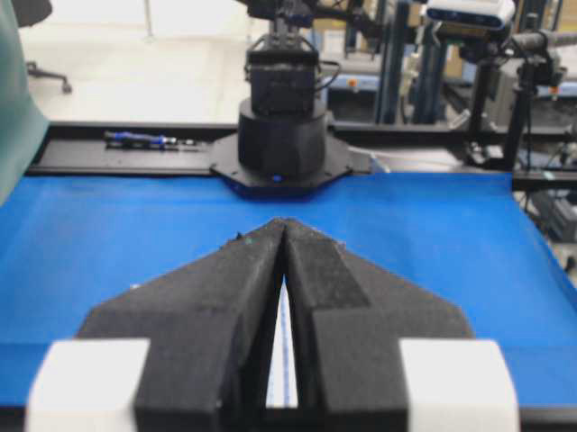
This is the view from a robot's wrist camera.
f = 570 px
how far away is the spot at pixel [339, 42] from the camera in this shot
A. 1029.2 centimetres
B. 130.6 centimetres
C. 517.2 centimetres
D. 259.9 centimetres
D. 259.9 centimetres
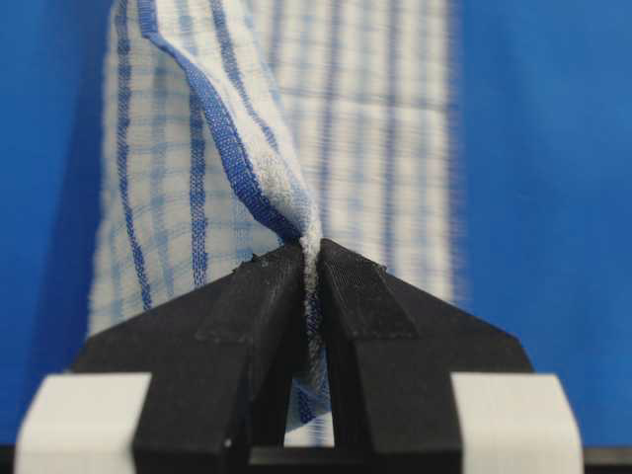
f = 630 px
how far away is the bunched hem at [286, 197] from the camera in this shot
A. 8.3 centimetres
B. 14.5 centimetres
B. 14.5 centimetres
